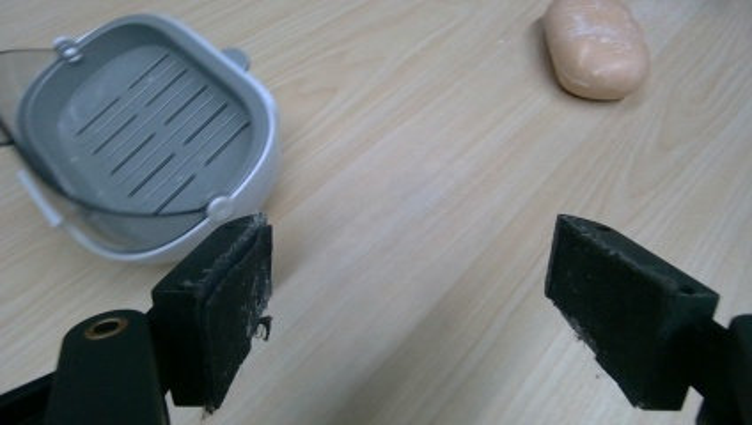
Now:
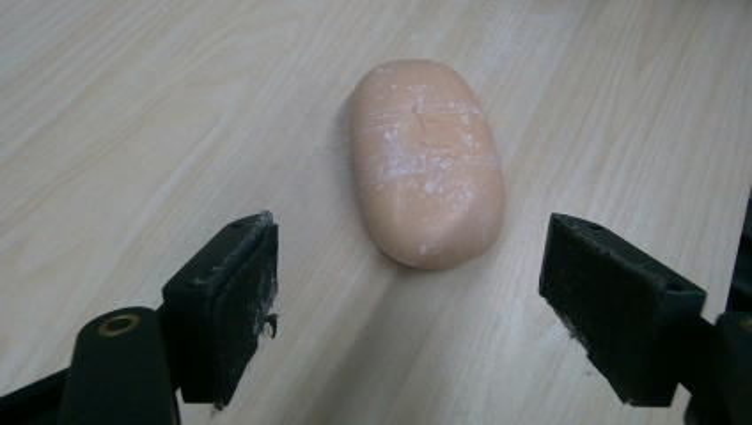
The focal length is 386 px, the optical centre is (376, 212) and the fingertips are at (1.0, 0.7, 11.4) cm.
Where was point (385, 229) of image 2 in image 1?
[572, 62]
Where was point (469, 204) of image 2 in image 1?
[629, 51]
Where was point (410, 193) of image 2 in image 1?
[591, 42]
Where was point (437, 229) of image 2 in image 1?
[608, 60]
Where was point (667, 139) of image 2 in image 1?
out of view
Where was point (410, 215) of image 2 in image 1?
[591, 52]
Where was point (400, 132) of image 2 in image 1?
[585, 16]
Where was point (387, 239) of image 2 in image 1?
[572, 68]
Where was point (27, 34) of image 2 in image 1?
out of view
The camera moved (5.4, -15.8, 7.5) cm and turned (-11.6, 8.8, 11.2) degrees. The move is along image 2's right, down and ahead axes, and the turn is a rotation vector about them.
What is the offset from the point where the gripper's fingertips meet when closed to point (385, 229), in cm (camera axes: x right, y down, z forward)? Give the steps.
In image 1: (572, 62)
Lens distortion: small
With the camera's turn undone = (572, 62) rotated by (11.6, -8.8, -11.2) degrees = (479, -57)
Disparity in y = -57 - 229 = -286 px
Pixels from centre = -57 - 212 = -269 px
Depth = (focal length * move down - pixels from centre * move ahead) / disparity = (386 * (-15.8) - (-269) * 7.5) / (-286) = (-6098.8 - (-2017.5)) / (-286) = -4081.3 / (-286) = 14.3 cm
Right of the camera = (x - centre x) * depth / focal length = (385 - 376) * 14.3 / 386 = 0.3 cm
Down from the camera = (y - centre y) * depth / focal length = (229 - 212) * 14.3 / 386 = 0.6 cm
From the fingertips = (right, down, depth) - fingertips = (0.3, 0.6, 14.3) - (1.0, 0.7, 11.4) = (-0.7, -0.1, 2.9) cm
Is that point where the fingertips would close? no
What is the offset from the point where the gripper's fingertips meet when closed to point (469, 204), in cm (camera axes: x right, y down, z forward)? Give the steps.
In image 1: (629, 51)
Lens distortion: small
With the camera's turn undone = (629, 51) rotated by (11.6, -8.8, -11.2) degrees = (532, -76)
Disparity in y = -76 - 204 = -280 px
Pixels from centre = -76 - 212 = -288 px
Depth = (focal length * move down - pixels from centre * move ahead) / disparity = (386 * (-15.8) - (-288) * 7.5) / (-280) = (-6098.8 - (-2160)) / (-280) = -3938.8 / (-280) = 14.1 cm
Right of the camera = (x - centre x) * depth / focal length = (469 - 376) * 14.1 / 386 = 3.4 cm
Down from the camera = (y - centre y) * depth / focal length = (204 - 212) * 14.1 / 386 = -0.3 cm
From the fingertips = (right, down, depth) - fingertips = (3.4, -0.3, 14.1) - (1.0, 0.7, 11.4) = (2.4, -1.0, 2.7) cm
Is that point where the fingertips would close? no
